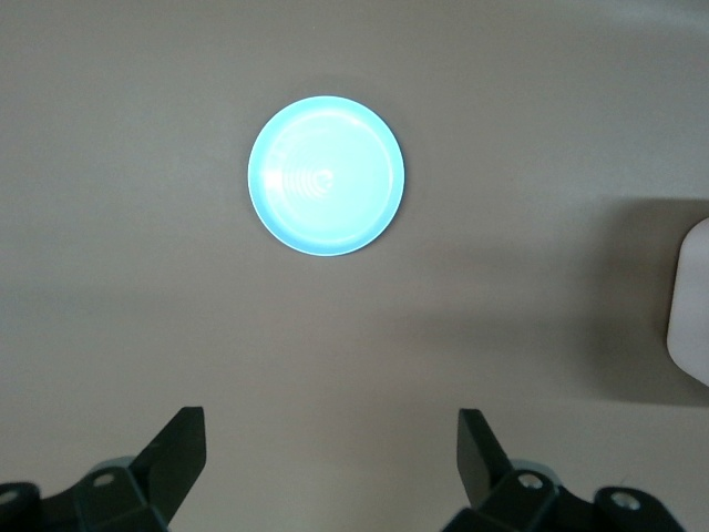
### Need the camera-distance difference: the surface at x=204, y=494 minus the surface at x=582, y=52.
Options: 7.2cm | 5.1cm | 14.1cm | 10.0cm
10.0cm

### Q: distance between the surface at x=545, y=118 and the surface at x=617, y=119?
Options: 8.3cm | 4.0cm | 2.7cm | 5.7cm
8.3cm

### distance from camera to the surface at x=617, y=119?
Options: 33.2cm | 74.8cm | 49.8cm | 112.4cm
49.8cm

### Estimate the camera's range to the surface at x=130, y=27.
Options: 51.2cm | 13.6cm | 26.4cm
51.2cm

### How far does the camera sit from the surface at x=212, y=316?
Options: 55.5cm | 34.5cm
55.5cm

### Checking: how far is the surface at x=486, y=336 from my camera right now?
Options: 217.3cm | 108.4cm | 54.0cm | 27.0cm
54.0cm

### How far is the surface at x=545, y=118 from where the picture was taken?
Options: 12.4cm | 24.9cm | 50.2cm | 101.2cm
50.2cm

